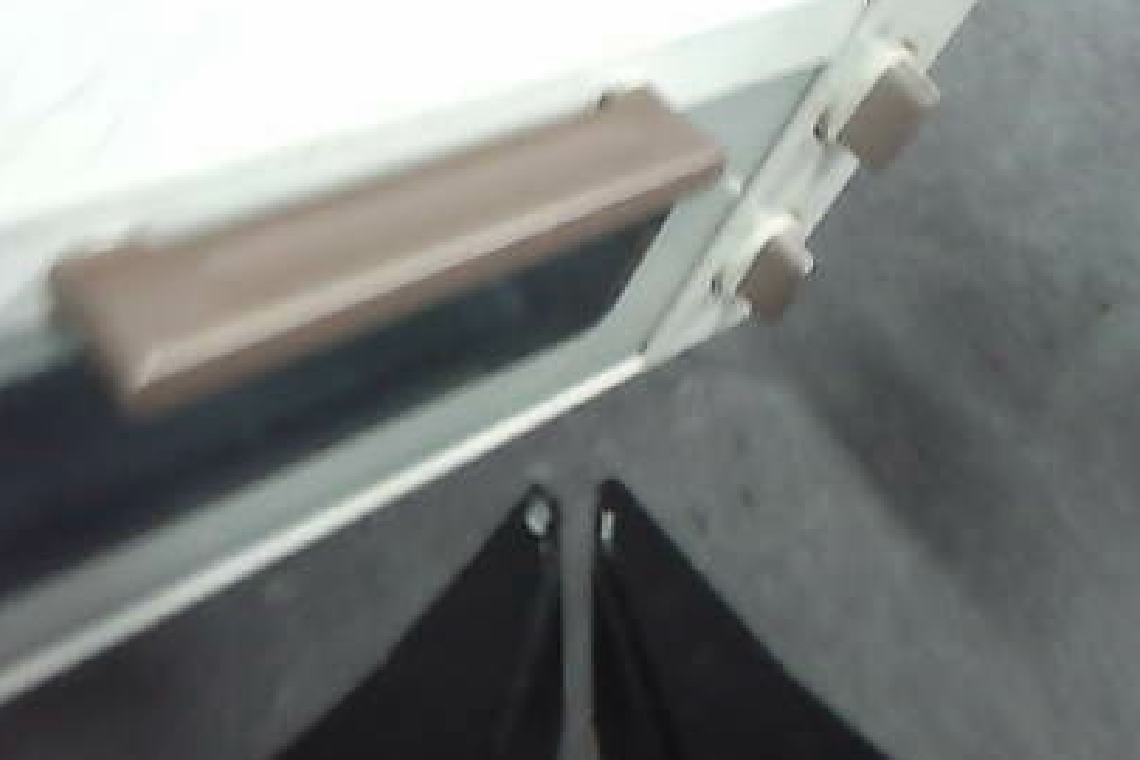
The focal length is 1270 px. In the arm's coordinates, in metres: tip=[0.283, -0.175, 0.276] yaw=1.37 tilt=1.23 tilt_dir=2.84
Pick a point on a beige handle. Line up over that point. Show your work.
Beige handle: pixel (392, 246)
Spot straight below the gripper: (474, 693)
Error right in the image: about -0.019 m
Error up in the image: about 0.082 m
Image right, in the arm's axes = (cos(yaw), sin(yaw)) = (cos(1.37), sin(1.37)) = (0.199, 0.980)
Image up, in the arm's axes = (-sin(yaw), cos(yaw)) = (-0.980, 0.199)
Move = error right * image right + error up * image up = -0.019 * (0.199, 0.980) + 0.082 * (-0.980, 0.199) = (-0.084, -0.002) m
Goal = tip + move = (0.283, -0.175) + (-0.084, -0.002) = (0.199, -0.177) m
Distance to move = sqrt((-0.084)^2 + (-0.002)^2) = 0.084 m
Lined up already (within 0.02 m)? 0.084 >= 0.02, so no
